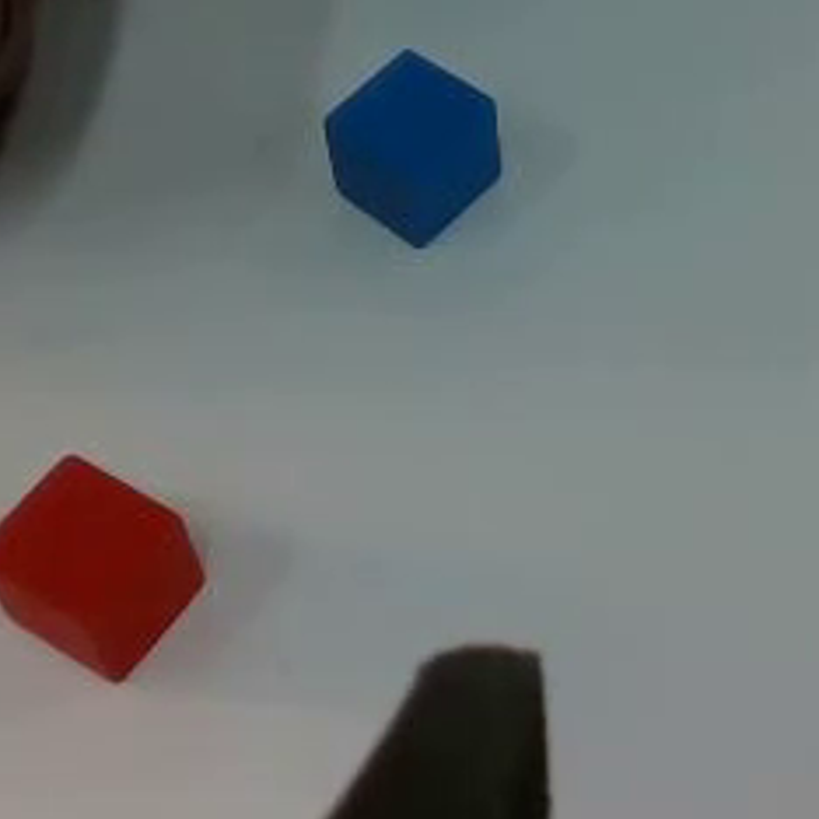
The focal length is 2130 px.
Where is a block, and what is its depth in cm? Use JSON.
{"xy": [89, 561], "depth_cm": 41.4}
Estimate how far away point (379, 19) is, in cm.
54.7
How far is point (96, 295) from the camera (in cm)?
49.1
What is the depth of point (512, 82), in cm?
53.1
